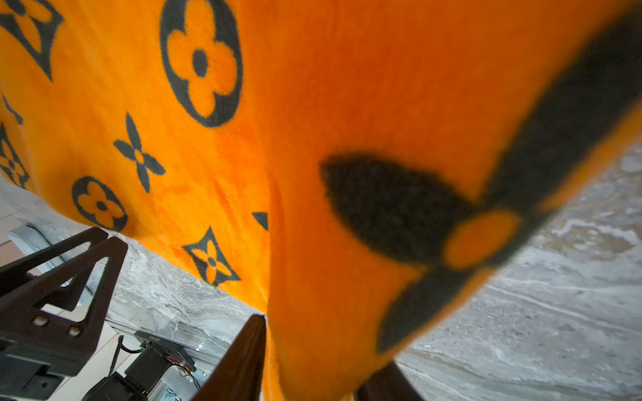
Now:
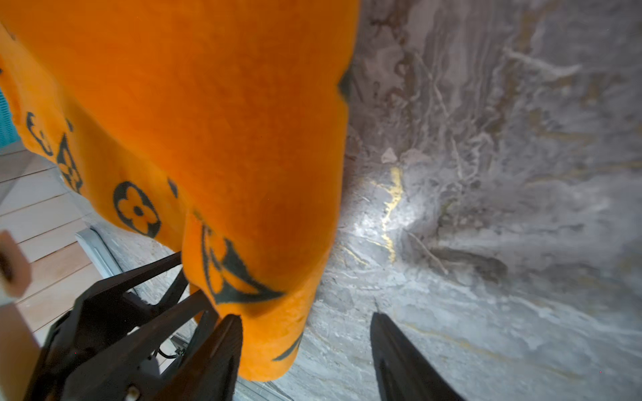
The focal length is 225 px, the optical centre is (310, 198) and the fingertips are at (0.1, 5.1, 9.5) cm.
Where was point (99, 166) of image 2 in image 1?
[54, 160]
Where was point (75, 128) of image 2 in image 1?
[25, 121]
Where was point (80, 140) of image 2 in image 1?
[31, 133]
